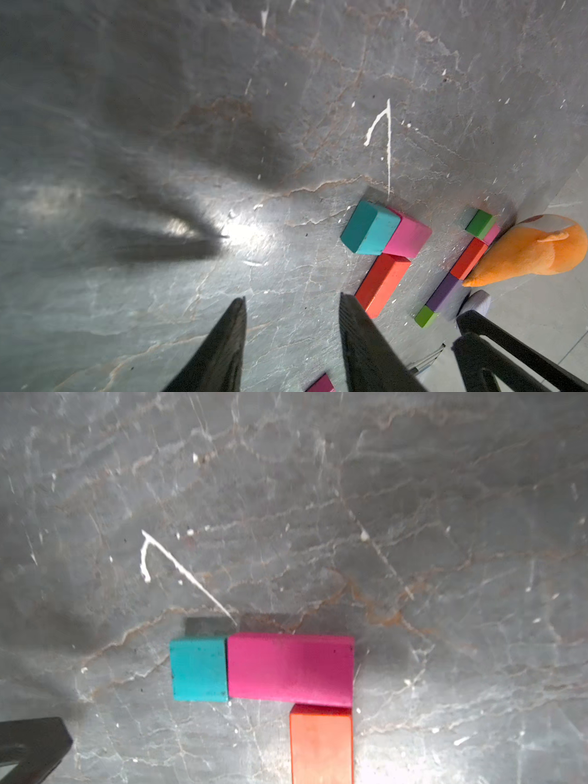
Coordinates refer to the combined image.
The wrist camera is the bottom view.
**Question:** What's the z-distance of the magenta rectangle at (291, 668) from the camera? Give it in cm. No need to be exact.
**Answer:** About 14 centimeters.

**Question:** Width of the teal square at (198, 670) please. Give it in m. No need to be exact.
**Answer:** About 0.03 meters.

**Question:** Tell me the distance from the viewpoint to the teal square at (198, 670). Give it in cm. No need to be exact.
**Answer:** About 15 centimeters.

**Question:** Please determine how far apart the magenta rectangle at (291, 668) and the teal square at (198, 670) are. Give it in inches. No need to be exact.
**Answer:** About 2 inches.

